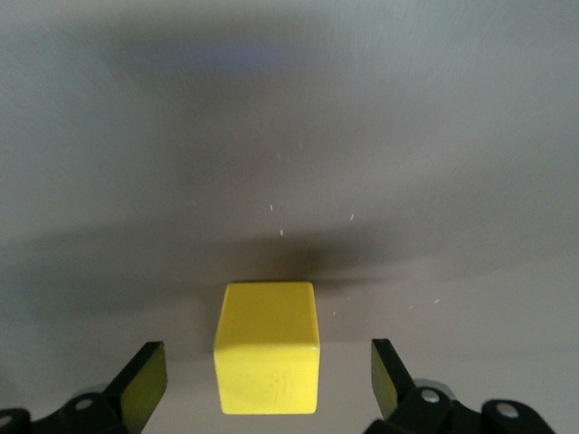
Compute the depth of pixel (406, 284) in camera coordinates.
(1) 0.12m
(2) 0.21m
2

Please tell me the depth of pixel (352, 108) as seen from the camera.
(1) 0.17m
(2) 0.11m
1

How much further from the lens than pixel (400, 382) is pixel (240, 407)?
(1) 0.02m
(2) 0.07m
(3) 0.05m
(4) 0.03m
2

From where this photo was taken, how far away is pixel (209, 184)?
(1) 0.18m
(2) 0.10m
1

Estimate the true distance between pixel (352, 108) and pixel (238, 180).
(1) 0.23m
(2) 0.13m
(3) 0.07m
(4) 0.04m
3

0.3m: is pixel (133, 152) farther than that from the camera?
(1) Yes
(2) No
2

Find the depth of pixel (238, 180).
(1) 0.27m
(2) 0.12m
(3) 0.18m
(4) 0.41m
3

